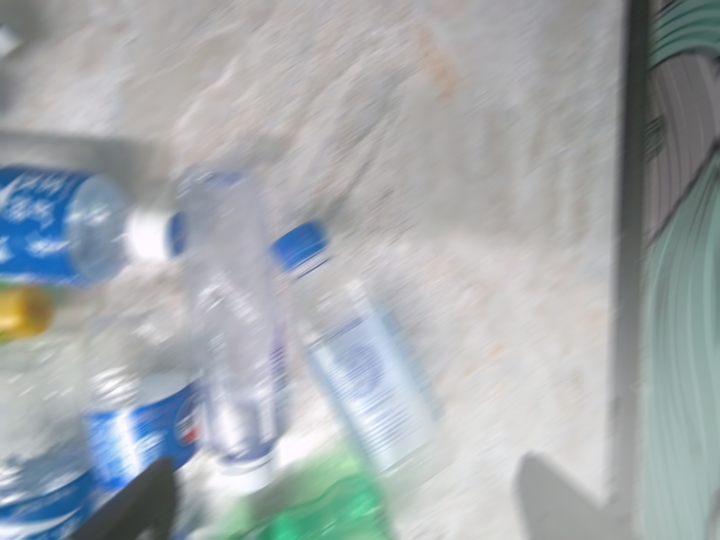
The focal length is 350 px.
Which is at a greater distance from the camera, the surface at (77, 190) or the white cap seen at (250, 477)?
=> The white cap seen at (250, 477)
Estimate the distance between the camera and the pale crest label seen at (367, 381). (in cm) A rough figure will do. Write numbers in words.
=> Twenty centimetres
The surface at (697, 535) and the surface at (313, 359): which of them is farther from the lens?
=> The surface at (697, 535)
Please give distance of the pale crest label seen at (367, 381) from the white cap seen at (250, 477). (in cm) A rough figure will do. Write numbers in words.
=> Nine centimetres
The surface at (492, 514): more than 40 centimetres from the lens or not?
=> No
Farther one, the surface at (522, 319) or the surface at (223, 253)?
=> The surface at (522, 319)
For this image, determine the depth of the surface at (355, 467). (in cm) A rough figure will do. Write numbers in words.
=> Twenty-six centimetres
